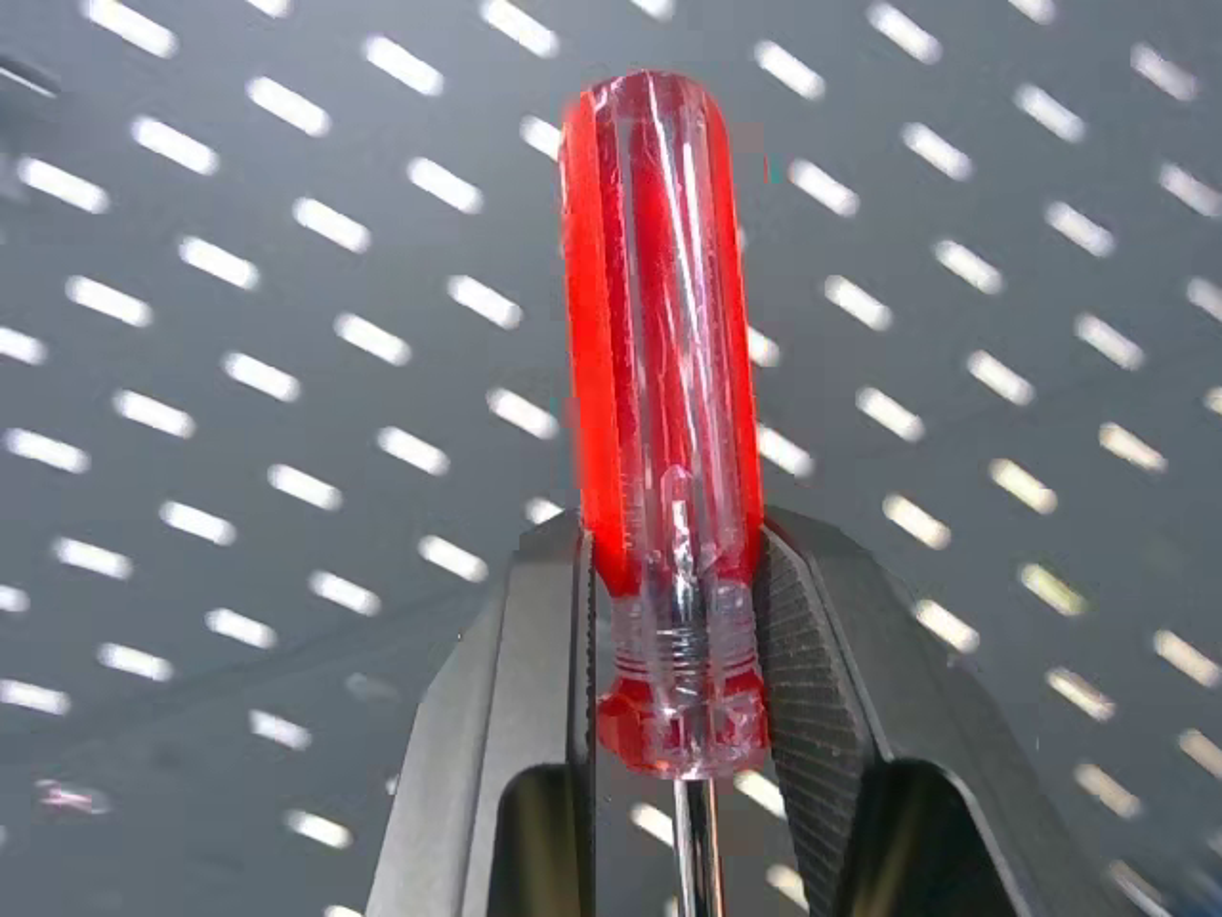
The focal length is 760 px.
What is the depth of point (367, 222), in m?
0.154
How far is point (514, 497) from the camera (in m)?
0.156
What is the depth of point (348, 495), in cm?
15.6
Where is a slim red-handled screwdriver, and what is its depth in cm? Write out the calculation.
Pixel: (673, 501)
Edge pixels: (583, 500), (758, 488)
Size in the image = sqrt((758 - 583)^2 + (500 - 488)^2) = 175 px
Actual size: about 2.2 cm
Distance from the camera = focal length * actual size / size in the image = 760 * 2.2 / 175 = 9.6 cm
